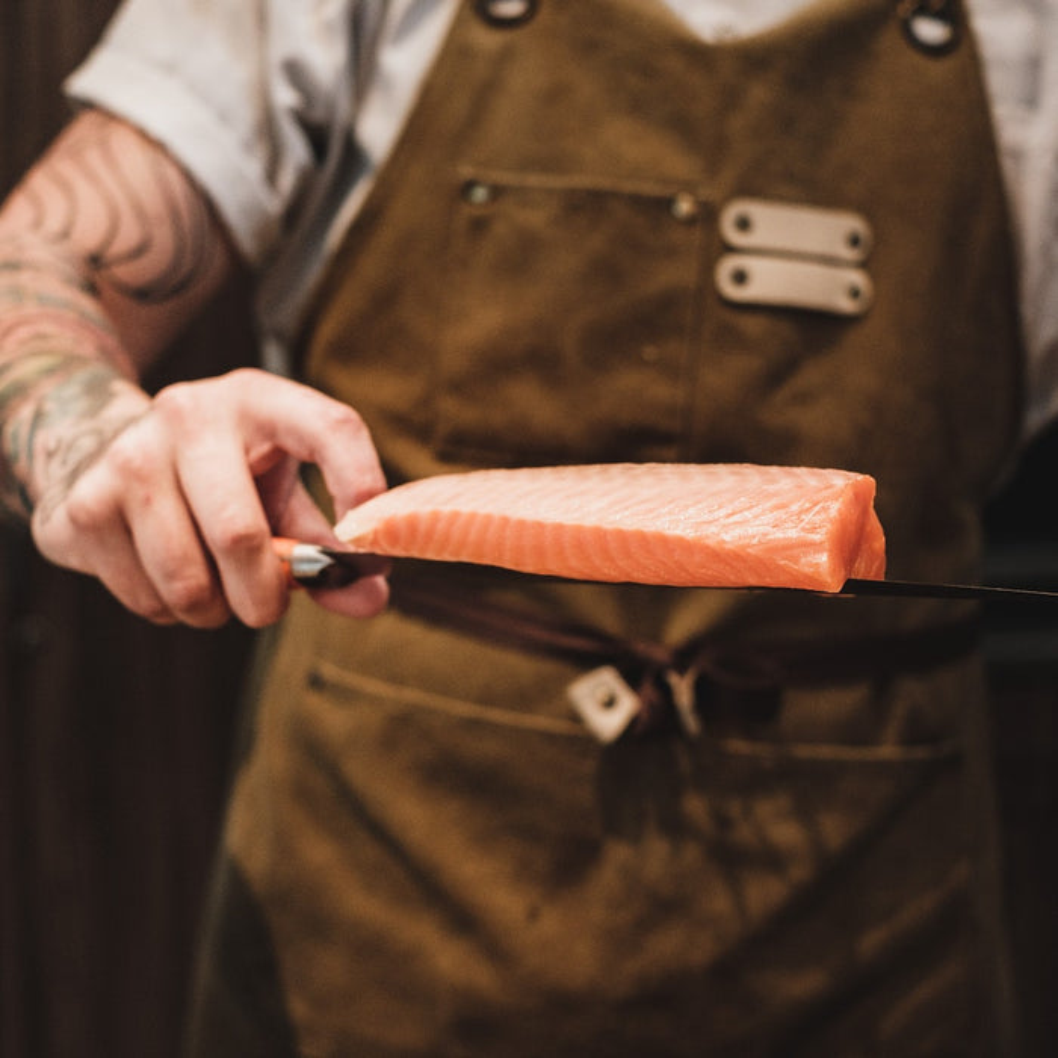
Question: The salmon fillet at (640, 522) and the apron pocket at (567, 319): which one is nearer to the camera?
Answer: The salmon fillet is nearer.

Question: Which of these two is further from the camera: the point at (691, 659), the point at (354, 590)?
Answer: The point at (691, 659) is further.

Question: Distance of the point at (812, 18) from the lens? Report lengths in cm.
Answer: Around 69.9 cm.

Question: How far from the salmon fillet at (640, 522) is the point at (691, 659)? Report lengths in cm.
Answer: Straight line: 15.3 cm.

Question: What depth would a depth sensor at the camera report for the point at (29, 442)? Report lengths in cm.
Answer: Roughly 63.2 cm.

Question: Roughly how far is the point at (29, 442) from the apron pocket at (567, 319) in the actual scene? Report lengths in cm.
Answer: They're about 22.5 cm apart.

